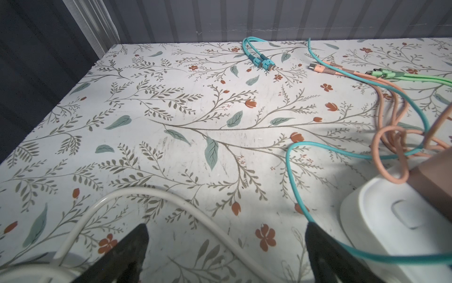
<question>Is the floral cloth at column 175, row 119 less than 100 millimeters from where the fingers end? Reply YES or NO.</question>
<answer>NO</answer>
